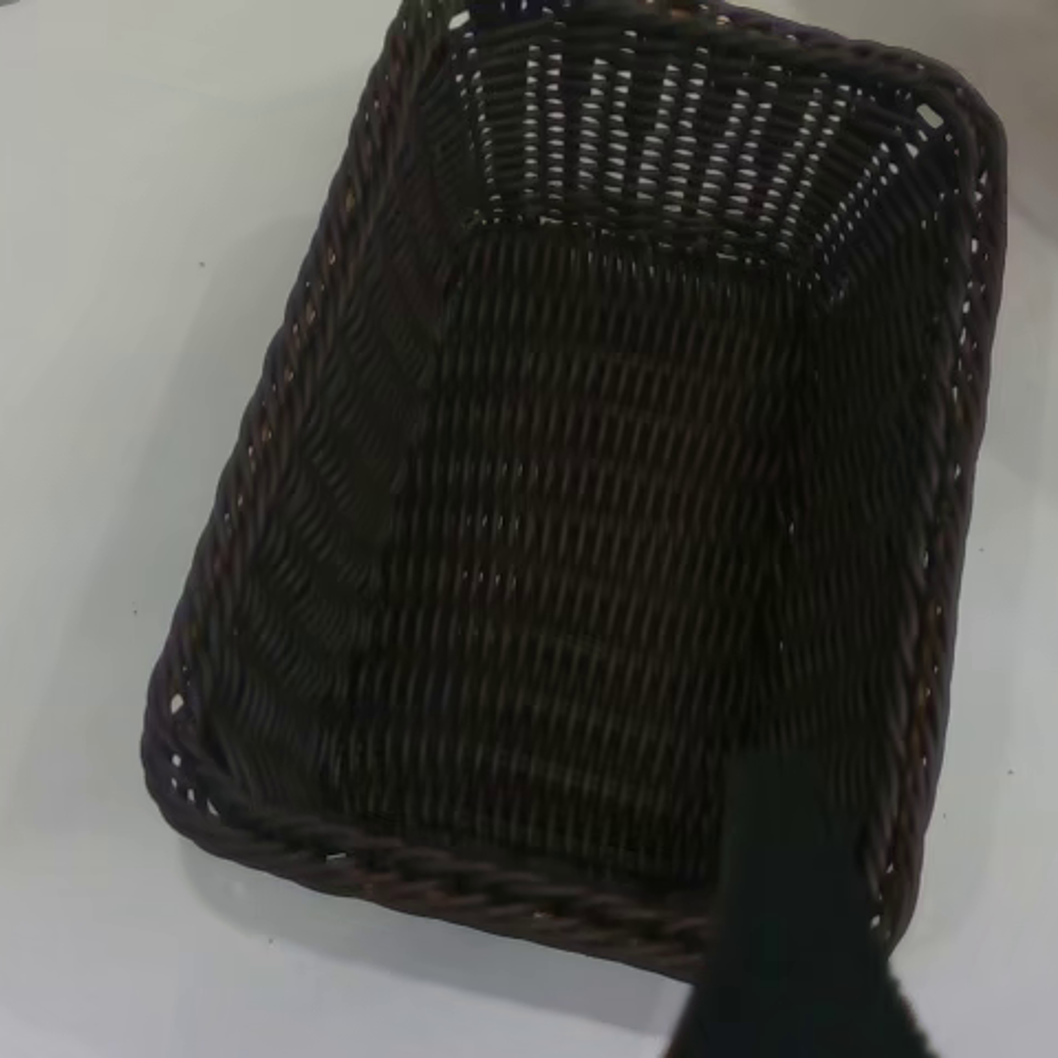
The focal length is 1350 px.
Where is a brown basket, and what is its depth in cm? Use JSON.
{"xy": [598, 483], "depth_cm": 47.0}
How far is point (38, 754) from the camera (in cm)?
44.3
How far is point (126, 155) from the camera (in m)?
0.545
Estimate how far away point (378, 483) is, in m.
0.456
